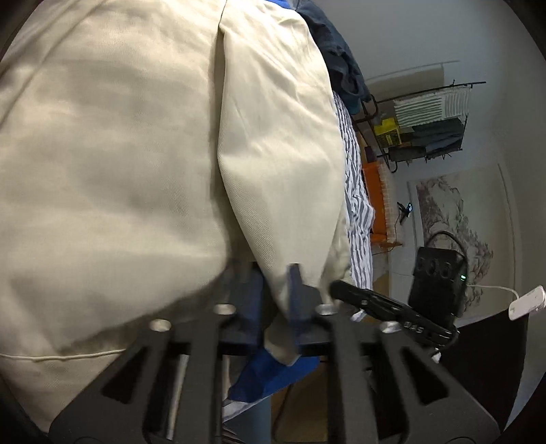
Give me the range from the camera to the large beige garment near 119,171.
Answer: 7.2 cm.
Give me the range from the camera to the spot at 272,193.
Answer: 13.6 cm.
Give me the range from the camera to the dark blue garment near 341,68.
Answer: 37.4 cm.
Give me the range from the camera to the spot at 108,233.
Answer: 6.6 cm.
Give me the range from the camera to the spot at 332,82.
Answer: 40.1 cm.
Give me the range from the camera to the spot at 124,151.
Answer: 7.4 cm.
